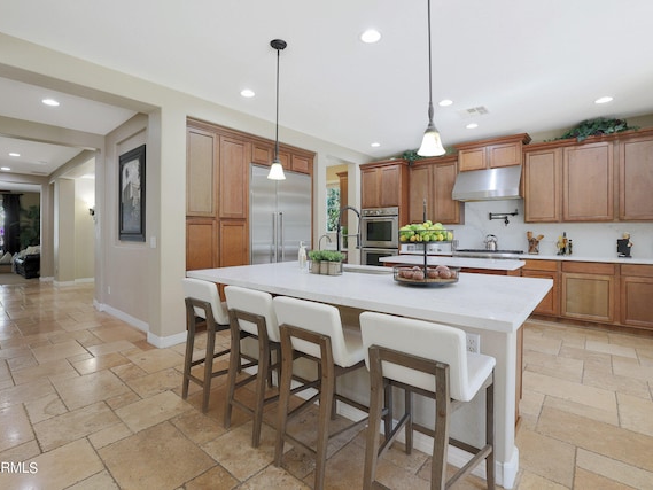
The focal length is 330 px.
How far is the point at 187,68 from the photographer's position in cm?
300

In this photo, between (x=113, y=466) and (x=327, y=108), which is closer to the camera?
(x=113, y=466)

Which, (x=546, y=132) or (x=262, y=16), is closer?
(x=262, y=16)

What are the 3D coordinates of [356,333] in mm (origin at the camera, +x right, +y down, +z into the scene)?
(166, 495, 1874)

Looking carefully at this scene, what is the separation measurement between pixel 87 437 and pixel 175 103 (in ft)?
9.85

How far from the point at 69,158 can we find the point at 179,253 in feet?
14.6

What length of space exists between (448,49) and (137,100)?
111 inches

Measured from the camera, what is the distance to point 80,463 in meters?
1.74

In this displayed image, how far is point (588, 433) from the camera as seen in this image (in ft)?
6.71

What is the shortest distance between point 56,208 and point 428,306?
868cm

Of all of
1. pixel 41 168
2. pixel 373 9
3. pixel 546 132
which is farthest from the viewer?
pixel 41 168

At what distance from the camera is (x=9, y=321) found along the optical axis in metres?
4.41

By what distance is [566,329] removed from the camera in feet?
13.7

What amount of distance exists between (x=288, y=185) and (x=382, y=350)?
379 cm

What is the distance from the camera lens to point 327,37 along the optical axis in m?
2.52

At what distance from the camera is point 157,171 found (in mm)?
3416

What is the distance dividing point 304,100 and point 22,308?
5.46 metres

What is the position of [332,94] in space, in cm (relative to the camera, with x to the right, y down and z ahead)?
(6, -162, 360)

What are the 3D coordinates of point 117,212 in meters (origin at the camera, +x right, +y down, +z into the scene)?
(-2.80, -0.43, 4.44)

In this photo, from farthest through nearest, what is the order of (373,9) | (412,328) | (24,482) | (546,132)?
(546,132) → (373,9) → (24,482) → (412,328)

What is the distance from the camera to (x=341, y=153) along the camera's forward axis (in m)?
5.77

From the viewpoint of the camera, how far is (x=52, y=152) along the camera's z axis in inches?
221

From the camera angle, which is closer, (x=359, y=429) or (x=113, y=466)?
(x=113, y=466)
